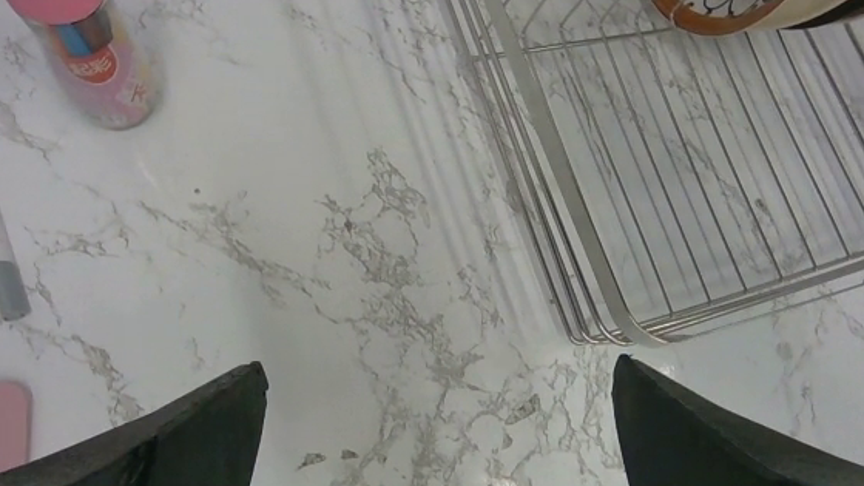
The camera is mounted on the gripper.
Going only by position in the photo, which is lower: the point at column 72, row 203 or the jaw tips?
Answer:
the jaw tips
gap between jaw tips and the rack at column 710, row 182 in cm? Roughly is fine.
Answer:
36 cm
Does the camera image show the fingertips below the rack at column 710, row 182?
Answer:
yes
